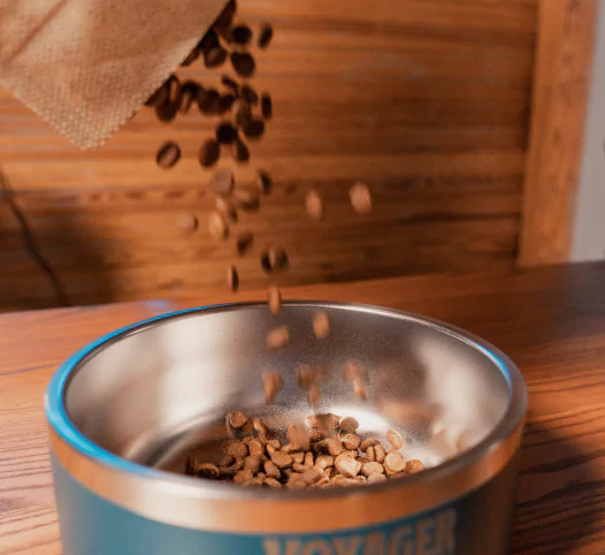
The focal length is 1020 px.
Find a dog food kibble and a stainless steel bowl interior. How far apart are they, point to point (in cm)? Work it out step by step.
Dog food kibble: at (296, 457), depth ≈ 42.4 cm
Stainless steel bowl interior: at (234, 358), depth ≈ 43.5 cm
Gap in the image plane ≈ 4.8 cm
Depth gap = 43.5 - 42.4 = 1.1 cm
Total distance = √(gap in the image plane² + depth gap²) = √(4.8² + 1.1²) = 4.9 cm
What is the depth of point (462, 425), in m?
0.390
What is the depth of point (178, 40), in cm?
44.2
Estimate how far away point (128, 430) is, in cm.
40.6
